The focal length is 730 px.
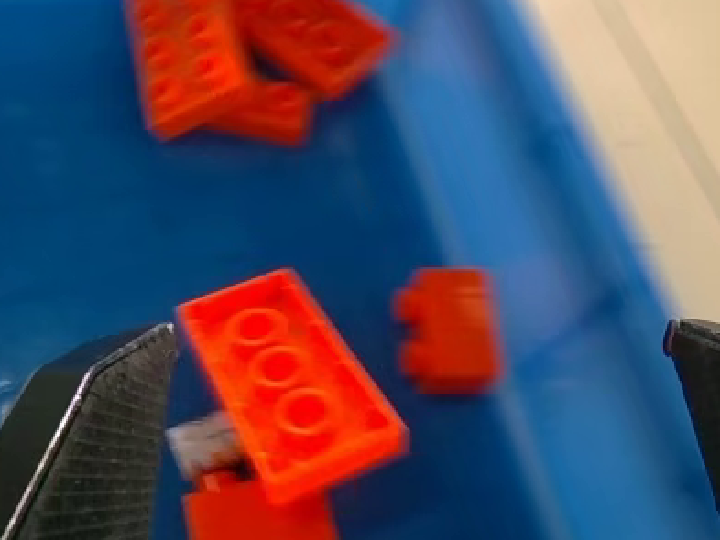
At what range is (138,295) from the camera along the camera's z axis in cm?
18.2

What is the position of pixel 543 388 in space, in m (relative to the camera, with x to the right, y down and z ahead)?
(0.041, 0.027, 0.163)

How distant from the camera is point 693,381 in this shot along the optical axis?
0.312 feet

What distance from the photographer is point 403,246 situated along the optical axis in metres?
0.20

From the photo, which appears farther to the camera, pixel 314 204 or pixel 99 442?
pixel 314 204

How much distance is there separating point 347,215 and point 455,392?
0.06 m

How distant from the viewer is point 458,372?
174 millimetres

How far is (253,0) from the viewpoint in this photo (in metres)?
0.22

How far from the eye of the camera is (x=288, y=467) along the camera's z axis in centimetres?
14.5

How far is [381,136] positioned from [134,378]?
0.483ft

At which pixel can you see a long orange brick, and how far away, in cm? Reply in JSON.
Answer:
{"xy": [290, 387], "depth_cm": 15.4}

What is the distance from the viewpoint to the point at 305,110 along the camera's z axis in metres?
0.21

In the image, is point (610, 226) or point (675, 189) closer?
point (610, 226)

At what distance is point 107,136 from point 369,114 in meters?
0.08

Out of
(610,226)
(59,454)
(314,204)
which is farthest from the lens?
(314,204)

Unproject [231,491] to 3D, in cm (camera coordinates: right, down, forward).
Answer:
(-2.7, 4.8, 15.2)

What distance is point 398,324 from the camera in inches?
7.45

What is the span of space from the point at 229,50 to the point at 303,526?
5.14 inches
